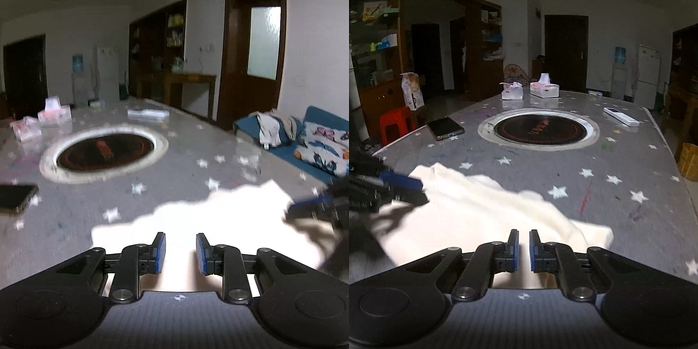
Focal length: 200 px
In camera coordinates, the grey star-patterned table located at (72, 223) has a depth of 24 cm.
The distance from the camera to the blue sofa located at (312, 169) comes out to 109 cm.
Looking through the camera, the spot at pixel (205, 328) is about 4 cm away.
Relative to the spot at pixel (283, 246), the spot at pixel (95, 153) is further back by 24 cm.
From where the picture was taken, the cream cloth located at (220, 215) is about 25 cm away.
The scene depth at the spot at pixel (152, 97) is 397 cm.
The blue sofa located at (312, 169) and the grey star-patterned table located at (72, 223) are 135 cm apart.
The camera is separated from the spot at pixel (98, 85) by 391 cm.
